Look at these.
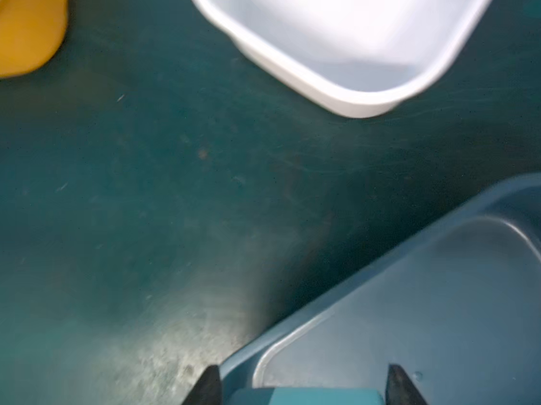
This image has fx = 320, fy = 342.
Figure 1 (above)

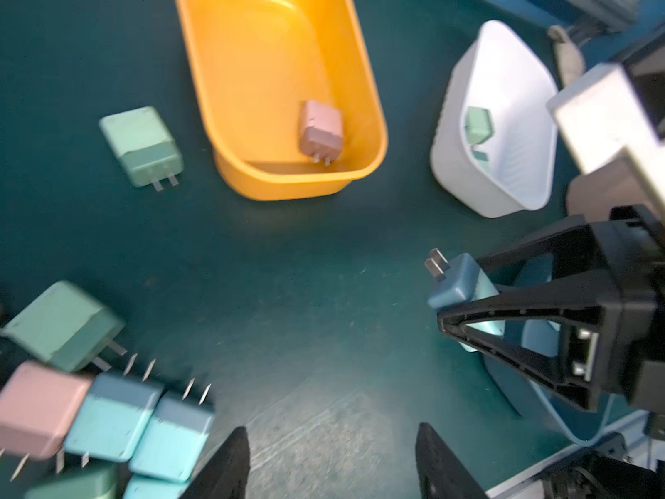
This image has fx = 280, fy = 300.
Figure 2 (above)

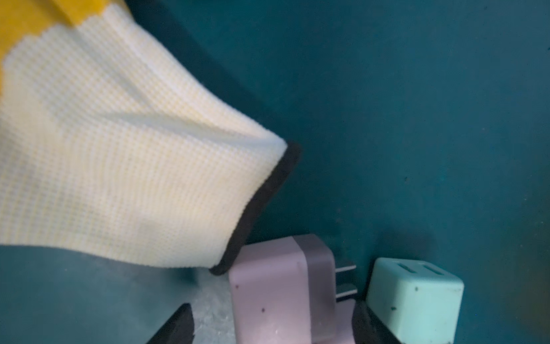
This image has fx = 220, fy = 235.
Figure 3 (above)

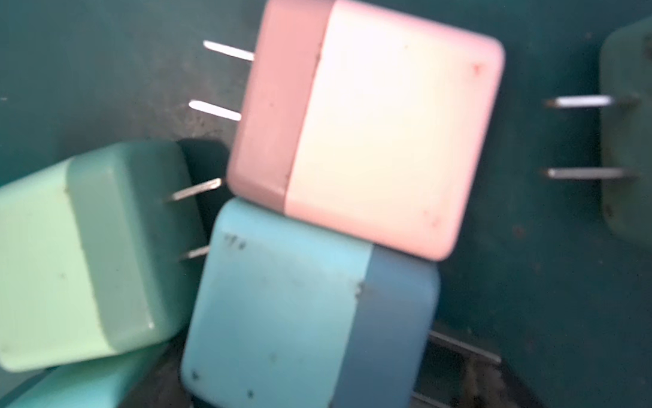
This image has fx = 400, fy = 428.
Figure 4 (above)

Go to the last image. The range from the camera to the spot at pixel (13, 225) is 0.09 m.
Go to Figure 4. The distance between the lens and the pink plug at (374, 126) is 0.07 m.
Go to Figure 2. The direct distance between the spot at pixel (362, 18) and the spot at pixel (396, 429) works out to 0.47 m.
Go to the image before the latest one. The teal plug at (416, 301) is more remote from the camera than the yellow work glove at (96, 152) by 0.04 m.
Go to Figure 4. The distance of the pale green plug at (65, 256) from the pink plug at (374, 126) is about 0.07 m.
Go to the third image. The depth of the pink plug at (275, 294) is 0.09 m.
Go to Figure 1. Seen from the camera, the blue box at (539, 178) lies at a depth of 0.15 m.
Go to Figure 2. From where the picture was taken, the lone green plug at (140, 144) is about 0.22 m away.
